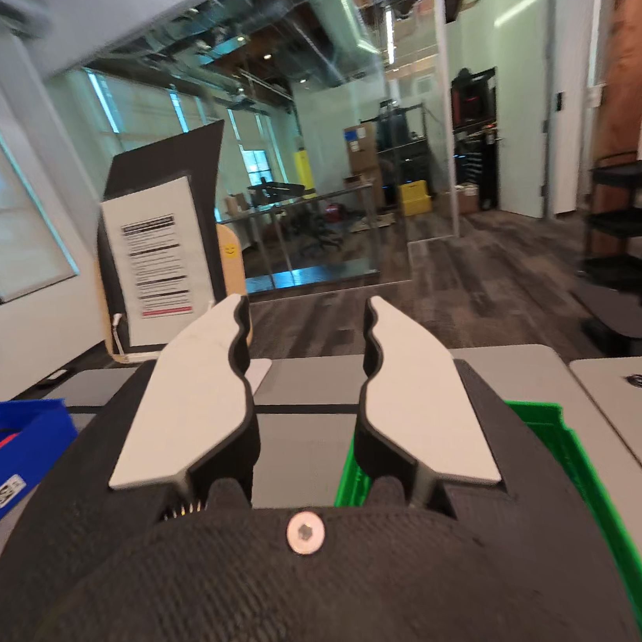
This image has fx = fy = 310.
Which of these two is further from the camera: the grey table seen at x=605, y=446, the green bin seen at x=588, y=481? Reply in plain English. -> The grey table is the farther one.
I want the one farther from the camera, point x=639, y=451 or point x=121, y=229. Reply in plain English. -> Point x=121, y=229, by depth.
What's the camera depth reading for point x=256, y=440? Reply in plain English. -> Its depth is about 7.8 cm.
Can you tell how far point x=497, y=371 is from the camera? Reply in plain English. -> Approximately 55.1 cm.
If I'm looking through this camera, how far away is point x=65, y=529? Reply in plain English. -> 5.4 cm or so.
